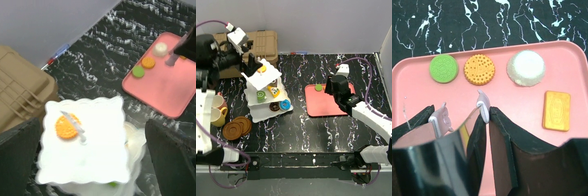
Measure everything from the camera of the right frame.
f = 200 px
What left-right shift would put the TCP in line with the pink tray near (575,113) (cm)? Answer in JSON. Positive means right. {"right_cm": 16.2}
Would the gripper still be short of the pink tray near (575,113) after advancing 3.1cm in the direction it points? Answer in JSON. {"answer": true}
